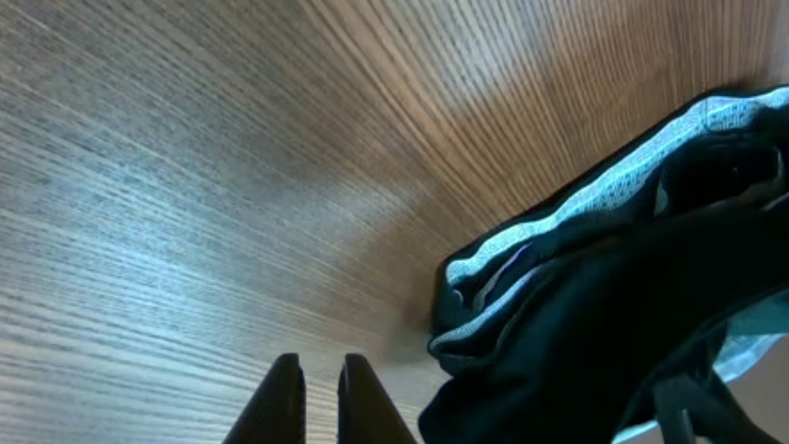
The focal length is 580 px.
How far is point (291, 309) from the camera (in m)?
0.250
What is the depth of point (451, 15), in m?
0.166
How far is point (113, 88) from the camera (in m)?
0.136
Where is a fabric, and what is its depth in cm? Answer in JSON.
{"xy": [652, 275], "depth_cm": 27.1}
